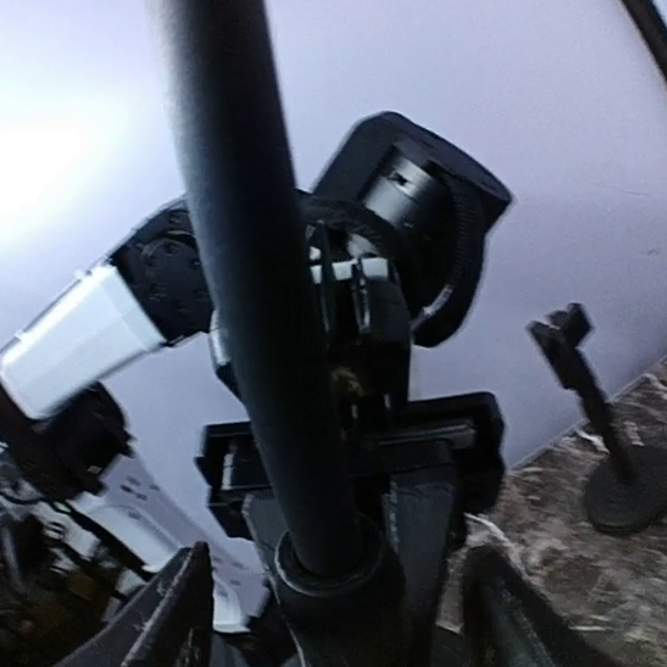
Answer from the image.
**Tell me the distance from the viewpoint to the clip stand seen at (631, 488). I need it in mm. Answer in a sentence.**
The clip stand seen at (631, 488) lies at roughly 412 mm from the camera.

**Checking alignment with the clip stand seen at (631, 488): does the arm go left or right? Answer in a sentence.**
With respect to the fingers, the clip stand seen at (631, 488) is located on the right.

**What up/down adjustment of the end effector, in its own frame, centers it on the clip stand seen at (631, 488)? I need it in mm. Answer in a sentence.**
The up/down move of the end effector in its own frame that lines it up with the clip stand seen at (631, 488) is 238 mm down.

